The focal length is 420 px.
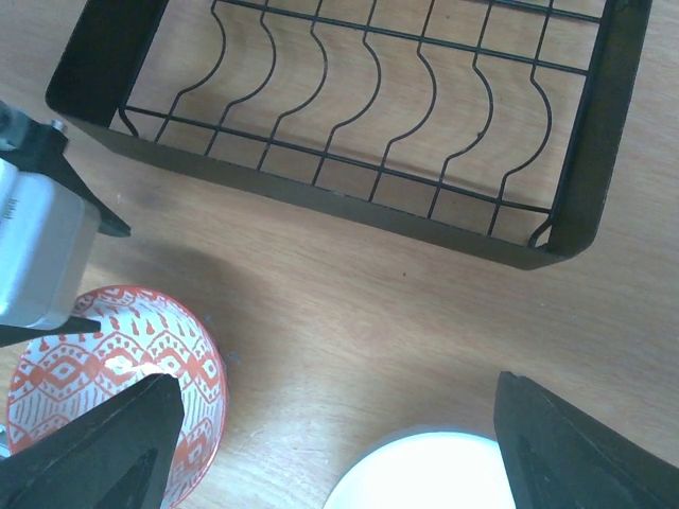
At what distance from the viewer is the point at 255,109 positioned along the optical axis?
0.288 meters

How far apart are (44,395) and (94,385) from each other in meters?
0.024

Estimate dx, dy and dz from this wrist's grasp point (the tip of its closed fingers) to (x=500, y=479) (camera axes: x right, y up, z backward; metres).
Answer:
(0.074, -0.070, -0.093)

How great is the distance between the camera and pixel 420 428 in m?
0.190

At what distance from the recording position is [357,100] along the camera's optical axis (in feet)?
0.924

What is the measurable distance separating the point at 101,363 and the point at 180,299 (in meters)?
0.058

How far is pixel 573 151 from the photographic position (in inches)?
9.72

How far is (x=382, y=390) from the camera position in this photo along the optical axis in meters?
0.250

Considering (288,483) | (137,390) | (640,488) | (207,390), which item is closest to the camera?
(640,488)

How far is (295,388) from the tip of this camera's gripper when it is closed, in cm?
16.9

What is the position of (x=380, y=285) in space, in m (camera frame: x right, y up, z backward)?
(0.027, -0.021, -0.261)

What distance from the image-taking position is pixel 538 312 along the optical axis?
250 millimetres

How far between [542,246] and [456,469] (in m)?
0.138

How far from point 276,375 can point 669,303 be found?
0.784 feet

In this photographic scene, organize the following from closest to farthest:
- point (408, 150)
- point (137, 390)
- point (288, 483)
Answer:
point (137, 390), point (288, 483), point (408, 150)

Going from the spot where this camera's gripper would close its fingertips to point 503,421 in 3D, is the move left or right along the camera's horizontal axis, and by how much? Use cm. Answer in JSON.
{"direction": "right", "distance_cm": 3.6}

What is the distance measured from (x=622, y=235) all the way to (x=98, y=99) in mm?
330

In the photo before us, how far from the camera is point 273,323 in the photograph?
263 millimetres

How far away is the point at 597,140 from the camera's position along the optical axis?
21.4 centimetres

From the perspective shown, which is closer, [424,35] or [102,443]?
[102,443]

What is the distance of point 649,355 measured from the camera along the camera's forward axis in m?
0.240

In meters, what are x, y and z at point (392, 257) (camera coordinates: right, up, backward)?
(0.035, -0.003, -0.263)

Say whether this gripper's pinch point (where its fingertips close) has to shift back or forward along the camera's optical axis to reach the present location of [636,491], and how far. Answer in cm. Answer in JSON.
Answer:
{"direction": "back", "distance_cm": 4.3}

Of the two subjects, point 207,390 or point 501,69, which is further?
point 501,69

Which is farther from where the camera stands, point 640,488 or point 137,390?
point 137,390

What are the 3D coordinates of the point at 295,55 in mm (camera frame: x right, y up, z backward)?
(-29, 138, -291)

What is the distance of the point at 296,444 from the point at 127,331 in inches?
4.67
